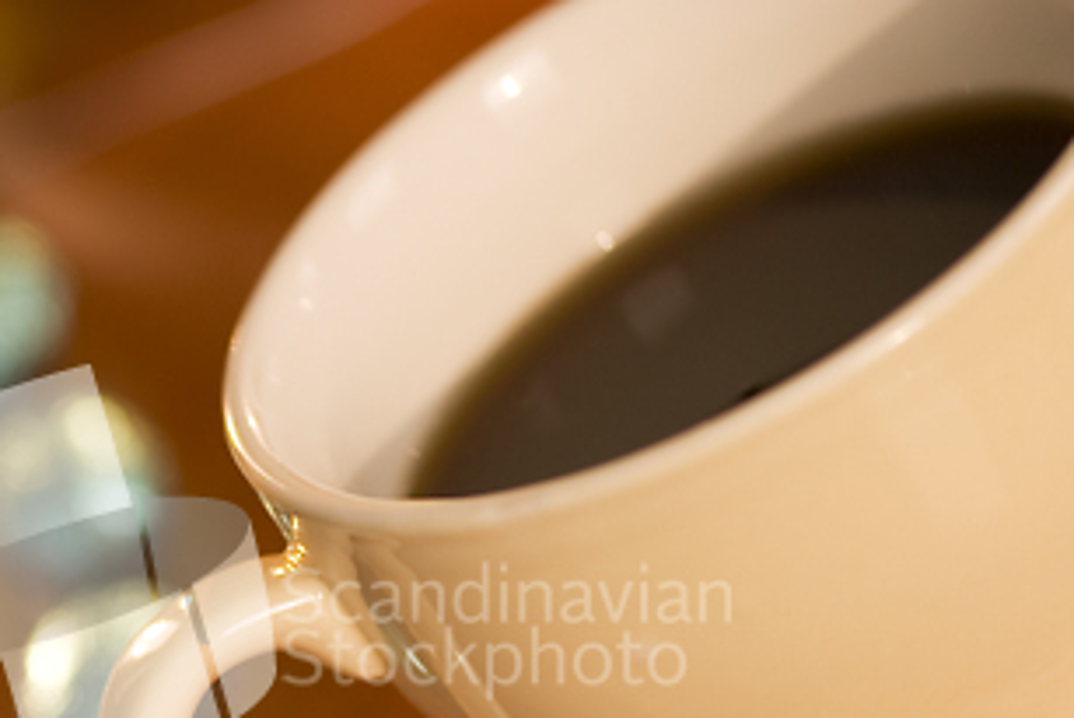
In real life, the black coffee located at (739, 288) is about 7 cm long.
